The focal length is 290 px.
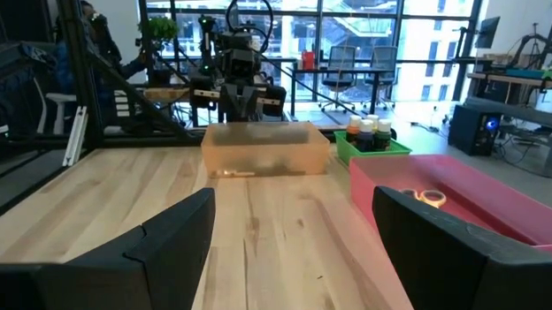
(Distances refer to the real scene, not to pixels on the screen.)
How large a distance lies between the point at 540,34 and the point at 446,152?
205.9 centimetres

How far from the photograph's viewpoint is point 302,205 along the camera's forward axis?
47.5 cm

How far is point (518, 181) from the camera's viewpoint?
2671mm

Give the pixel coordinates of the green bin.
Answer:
[371, 151]

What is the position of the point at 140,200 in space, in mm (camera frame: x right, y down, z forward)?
(-228, 75, 481)

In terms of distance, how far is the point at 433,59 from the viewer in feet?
15.49

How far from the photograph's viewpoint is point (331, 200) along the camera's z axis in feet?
1.62

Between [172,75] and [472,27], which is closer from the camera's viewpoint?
[172,75]

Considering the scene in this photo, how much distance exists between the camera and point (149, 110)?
0.70 m

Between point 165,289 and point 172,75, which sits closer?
point 165,289

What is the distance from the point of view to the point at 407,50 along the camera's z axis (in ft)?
15.50

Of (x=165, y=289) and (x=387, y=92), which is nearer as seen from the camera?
(x=165, y=289)

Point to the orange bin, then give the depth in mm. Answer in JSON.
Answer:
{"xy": [266, 151], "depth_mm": 555}

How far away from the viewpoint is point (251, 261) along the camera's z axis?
0.35 m

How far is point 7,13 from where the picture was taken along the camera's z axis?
7.365 ft

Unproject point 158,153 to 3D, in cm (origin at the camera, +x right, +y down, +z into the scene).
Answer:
(-28.3, -0.4, 69.3)

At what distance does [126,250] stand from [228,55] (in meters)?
0.55

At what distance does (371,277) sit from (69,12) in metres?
0.75

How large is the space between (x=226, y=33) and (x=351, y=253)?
0.48 meters
